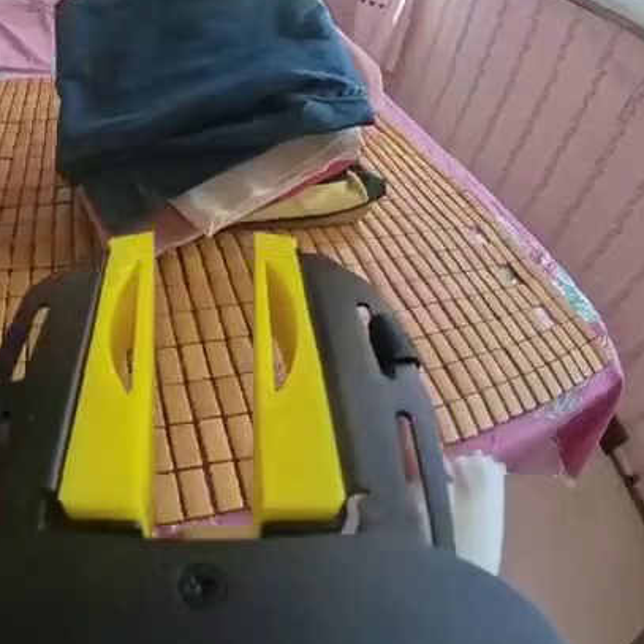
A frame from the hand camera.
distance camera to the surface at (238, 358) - 44 centimetres
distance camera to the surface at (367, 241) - 61 centimetres
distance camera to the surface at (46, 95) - 66 centimetres
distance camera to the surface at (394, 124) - 89 centimetres
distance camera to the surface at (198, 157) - 38 centimetres
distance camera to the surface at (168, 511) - 33 centimetres
